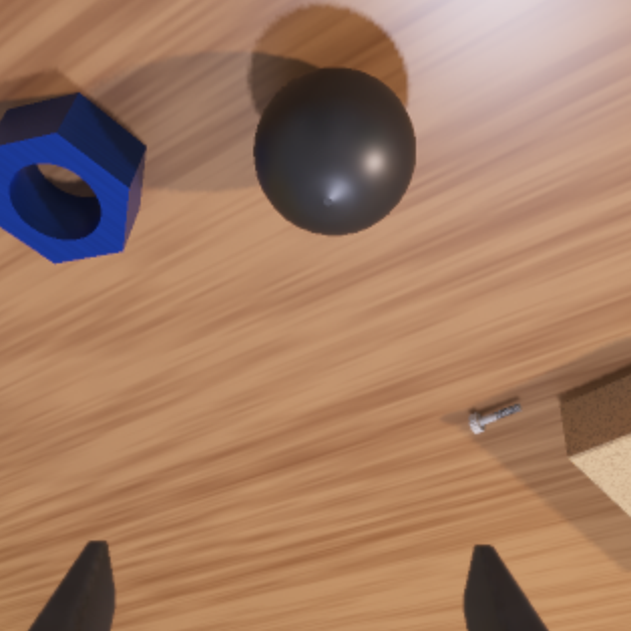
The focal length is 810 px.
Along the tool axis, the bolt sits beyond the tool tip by 5.8 in.
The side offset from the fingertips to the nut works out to 2.8 in to the left.
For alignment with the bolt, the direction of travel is right.
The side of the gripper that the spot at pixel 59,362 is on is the left.
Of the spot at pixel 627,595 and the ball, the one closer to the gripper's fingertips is the ball.
